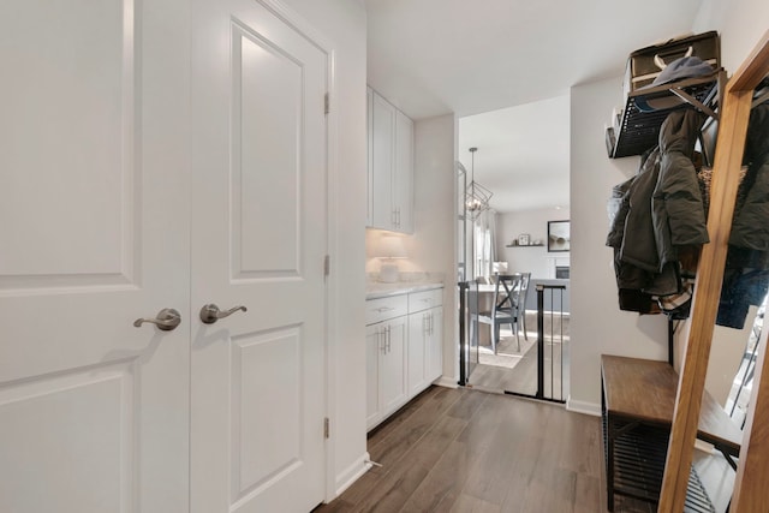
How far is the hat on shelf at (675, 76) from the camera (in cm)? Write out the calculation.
Edge pixels: (643, 111), (701, 59)
Real size: about 31.1 cm
Apparent size = sqrt((701 - 643)^2 + (111 - 59)^2) = 78 px
Focal length: about 350 px
Depth = focal length * real size / apparent size = 350 * 31.1 / 78 = 139.6 cm
